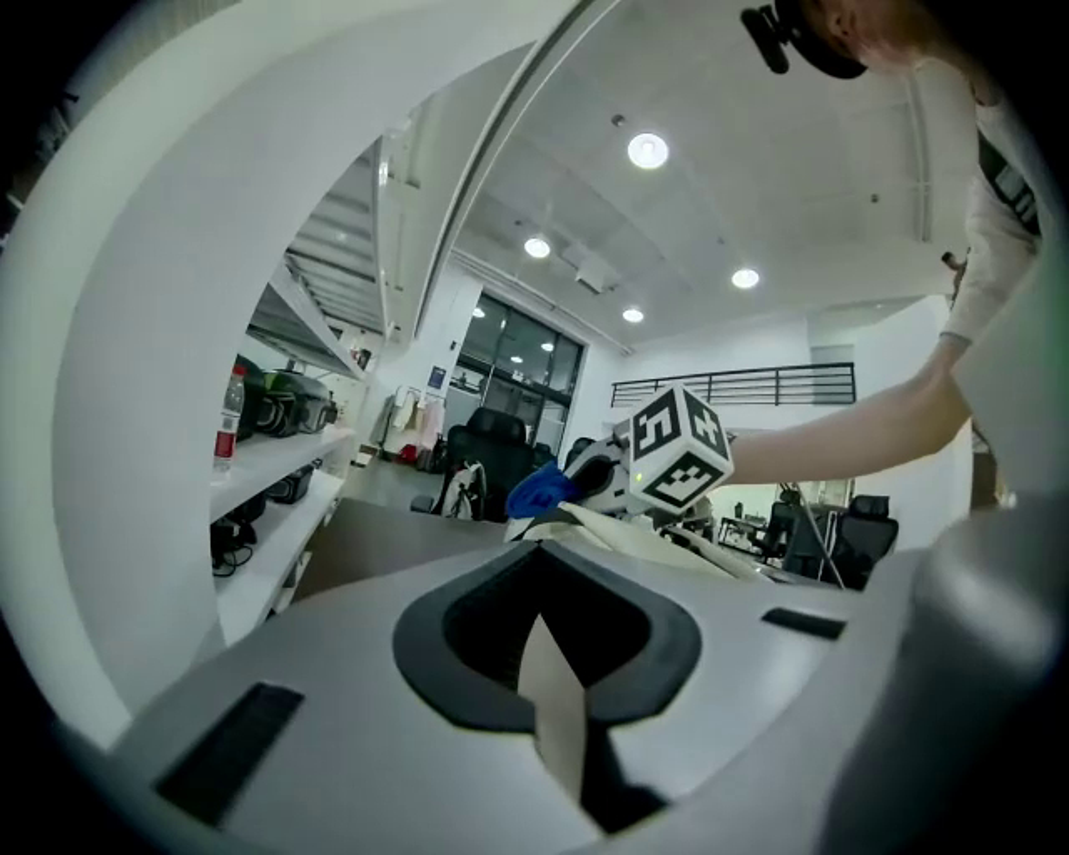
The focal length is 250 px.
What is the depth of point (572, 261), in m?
5.132
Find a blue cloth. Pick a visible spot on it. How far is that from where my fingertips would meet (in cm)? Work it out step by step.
Where the fingertips would meet: at (552, 532), depth ≈ 11.0 cm
Blue cloth: at (547, 488), depth ≈ 26.2 cm
Forward = object depth - fingertip depth = 26.2 - 11.0 = 15.2 cm
Right of the fingertips ≈ 0.5 cm
Down from the fingertips ≈ 2.3 cm
Straight-line distance = sqrt(forward^2 + right^2 + down^2) = sqrt(15.2^2 + 0.5^2 + 2.3^2) = 15.4 cm
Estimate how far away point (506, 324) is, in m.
6.225
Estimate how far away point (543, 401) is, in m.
6.703
